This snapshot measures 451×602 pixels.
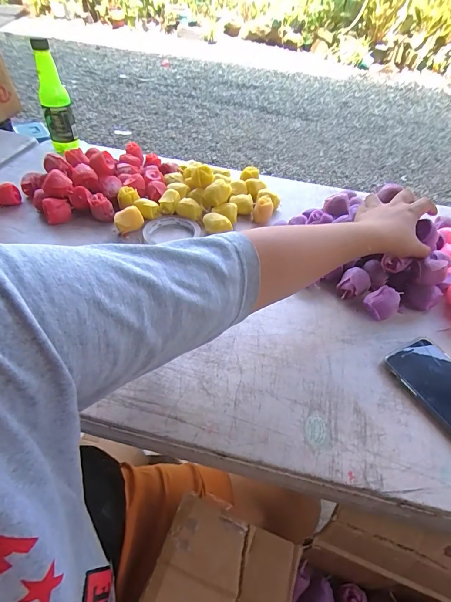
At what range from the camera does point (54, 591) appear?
0.193 meters

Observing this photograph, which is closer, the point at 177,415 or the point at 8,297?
the point at 8,297

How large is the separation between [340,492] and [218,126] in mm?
2677

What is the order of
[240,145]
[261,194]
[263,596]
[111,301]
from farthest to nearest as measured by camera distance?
[240,145] → [261,194] → [263,596] → [111,301]

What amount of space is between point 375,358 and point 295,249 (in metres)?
0.178

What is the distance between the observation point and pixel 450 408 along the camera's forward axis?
1.208 feet

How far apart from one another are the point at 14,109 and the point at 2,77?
89 mm

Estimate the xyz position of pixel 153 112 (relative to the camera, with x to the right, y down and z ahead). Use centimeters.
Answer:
(-54.9, -142.8, 256.6)

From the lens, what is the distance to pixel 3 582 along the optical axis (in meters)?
0.178

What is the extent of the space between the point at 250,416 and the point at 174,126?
252.0 centimetres

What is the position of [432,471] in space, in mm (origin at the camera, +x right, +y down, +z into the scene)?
(201, 166, 330)

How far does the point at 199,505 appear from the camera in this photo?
1.338 ft

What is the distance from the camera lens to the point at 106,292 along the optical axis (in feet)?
0.664

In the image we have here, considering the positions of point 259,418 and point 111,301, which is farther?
point 259,418

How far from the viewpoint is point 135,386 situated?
1.224ft

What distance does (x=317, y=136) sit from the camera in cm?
254.7

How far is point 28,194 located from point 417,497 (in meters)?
0.696

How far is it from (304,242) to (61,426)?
0.275 metres

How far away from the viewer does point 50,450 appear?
214 millimetres

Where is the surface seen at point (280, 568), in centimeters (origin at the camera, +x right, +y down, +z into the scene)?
(6.4, 30.9, 39.1)

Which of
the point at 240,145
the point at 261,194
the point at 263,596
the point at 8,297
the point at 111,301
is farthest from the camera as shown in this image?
the point at 240,145

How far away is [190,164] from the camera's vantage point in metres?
0.658

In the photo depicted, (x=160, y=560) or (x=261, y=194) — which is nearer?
(x=160, y=560)
